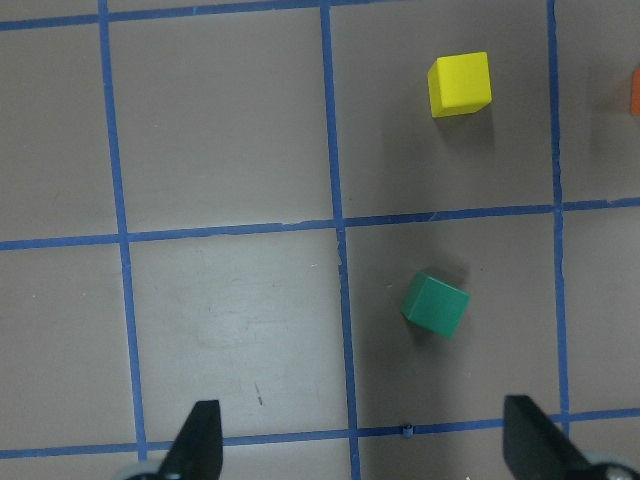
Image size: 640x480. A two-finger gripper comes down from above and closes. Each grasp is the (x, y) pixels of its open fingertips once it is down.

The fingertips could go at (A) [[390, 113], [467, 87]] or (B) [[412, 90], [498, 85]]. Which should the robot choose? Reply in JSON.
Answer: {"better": "B", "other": "finger_hits_object"}

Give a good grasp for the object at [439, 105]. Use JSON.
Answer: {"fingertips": [[453, 53], [460, 123]]}

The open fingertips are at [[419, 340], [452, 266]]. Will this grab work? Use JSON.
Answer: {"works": true}

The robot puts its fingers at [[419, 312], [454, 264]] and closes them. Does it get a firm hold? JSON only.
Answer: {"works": false, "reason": "finger_hits_object"}

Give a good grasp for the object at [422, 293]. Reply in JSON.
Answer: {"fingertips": [[401, 275], [462, 327]]}

